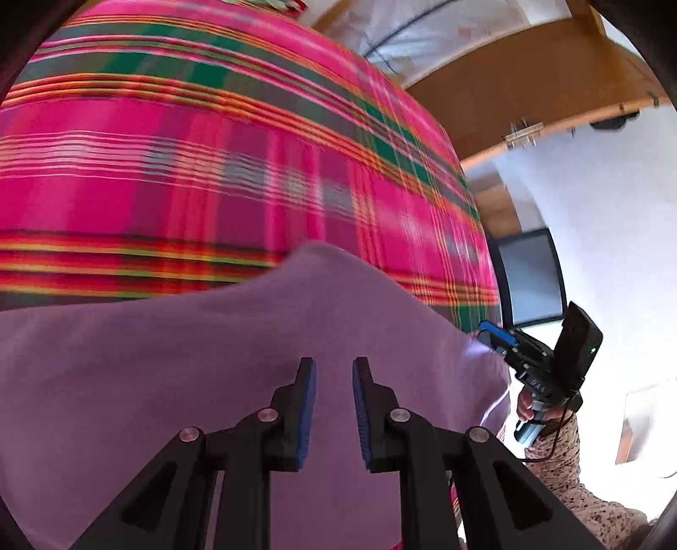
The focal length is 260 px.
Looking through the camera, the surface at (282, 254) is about 148 mm away.
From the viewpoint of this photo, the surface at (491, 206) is 1084 mm away.
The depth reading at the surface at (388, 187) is 238 mm.
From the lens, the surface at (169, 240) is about 106 mm away.
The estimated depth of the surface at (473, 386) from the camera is 257 mm.
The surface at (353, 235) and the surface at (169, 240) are 128 mm apart.
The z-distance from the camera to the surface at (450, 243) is 313 mm.
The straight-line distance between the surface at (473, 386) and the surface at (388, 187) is 239 mm.
